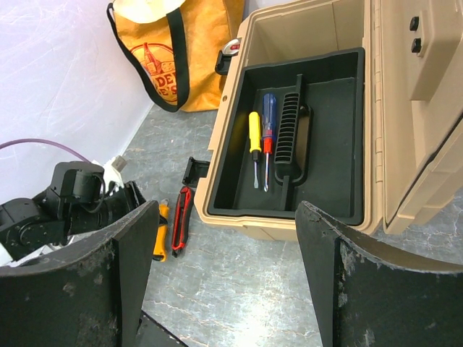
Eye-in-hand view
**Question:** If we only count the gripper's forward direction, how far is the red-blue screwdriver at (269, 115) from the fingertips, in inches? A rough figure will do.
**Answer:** 12 in from the fingertips.

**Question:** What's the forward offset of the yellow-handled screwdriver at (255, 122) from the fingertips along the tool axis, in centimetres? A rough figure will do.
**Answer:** 29 cm ahead.

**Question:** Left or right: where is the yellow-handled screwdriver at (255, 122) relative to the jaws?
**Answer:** Right, as far as I can tell.

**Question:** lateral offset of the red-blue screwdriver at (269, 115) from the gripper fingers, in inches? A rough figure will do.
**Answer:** Looks like 3 in to the right.

